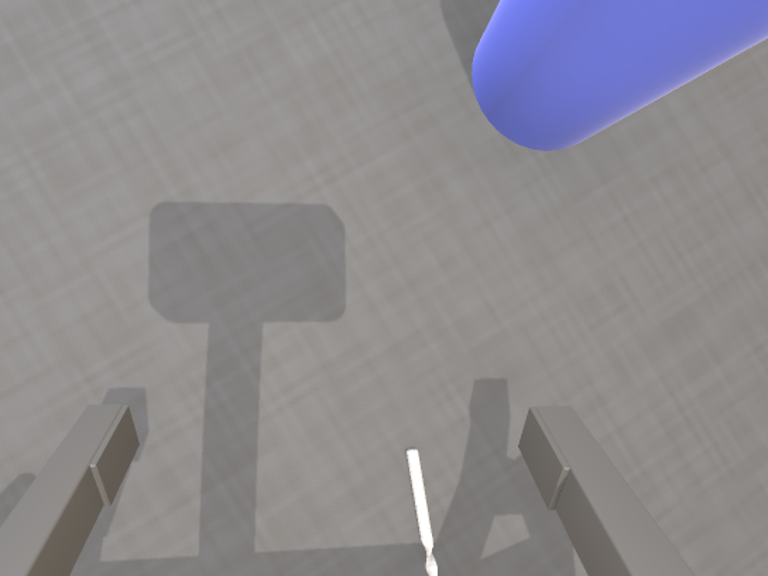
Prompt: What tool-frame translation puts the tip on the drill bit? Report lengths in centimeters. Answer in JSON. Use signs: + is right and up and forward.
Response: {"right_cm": 2.9, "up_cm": -4.0, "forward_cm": -0.2}

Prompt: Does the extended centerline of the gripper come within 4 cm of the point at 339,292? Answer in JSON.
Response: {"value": true}

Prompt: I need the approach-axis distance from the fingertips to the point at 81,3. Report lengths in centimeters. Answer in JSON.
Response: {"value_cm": 7.7}

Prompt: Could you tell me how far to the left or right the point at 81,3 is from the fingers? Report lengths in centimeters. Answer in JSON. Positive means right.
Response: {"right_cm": -7.2}

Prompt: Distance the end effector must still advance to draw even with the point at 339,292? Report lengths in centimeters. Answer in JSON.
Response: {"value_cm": 3.8}

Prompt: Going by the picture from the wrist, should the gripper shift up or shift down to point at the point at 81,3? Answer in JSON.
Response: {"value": "up"}

